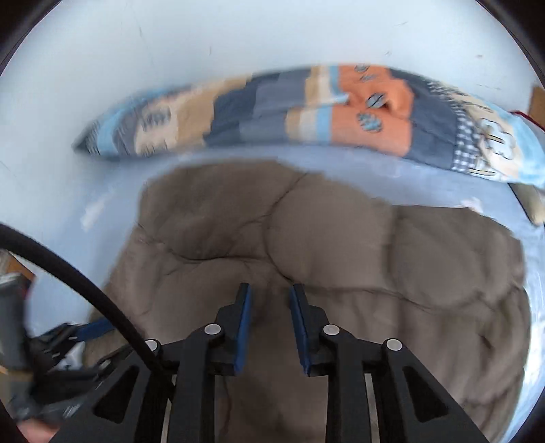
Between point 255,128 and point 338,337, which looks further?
point 255,128

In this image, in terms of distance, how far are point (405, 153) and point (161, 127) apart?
0.638 meters

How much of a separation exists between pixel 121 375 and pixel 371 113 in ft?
1.633

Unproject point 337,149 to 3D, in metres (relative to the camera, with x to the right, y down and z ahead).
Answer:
(0.149, -0.182, 0.412)

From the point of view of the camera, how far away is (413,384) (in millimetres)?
44

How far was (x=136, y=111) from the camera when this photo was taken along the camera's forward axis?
486 mm

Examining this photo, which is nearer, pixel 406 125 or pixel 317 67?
pixel 406 125

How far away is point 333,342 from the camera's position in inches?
2.64

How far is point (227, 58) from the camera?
65.8cm

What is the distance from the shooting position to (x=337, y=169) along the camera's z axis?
1.230 ft

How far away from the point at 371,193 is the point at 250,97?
1.147 ft

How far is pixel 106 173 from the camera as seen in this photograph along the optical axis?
0.623 meters

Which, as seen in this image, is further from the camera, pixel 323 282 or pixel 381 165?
pixel 381 165

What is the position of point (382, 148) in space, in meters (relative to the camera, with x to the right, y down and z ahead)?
(0.251, -0.188, 0.385)

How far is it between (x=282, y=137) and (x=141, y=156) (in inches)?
20.46

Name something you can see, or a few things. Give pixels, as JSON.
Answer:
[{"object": "black cable", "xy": [68, 273]}]

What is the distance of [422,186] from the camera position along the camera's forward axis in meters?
0.318

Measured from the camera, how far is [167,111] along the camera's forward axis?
0.483 meters
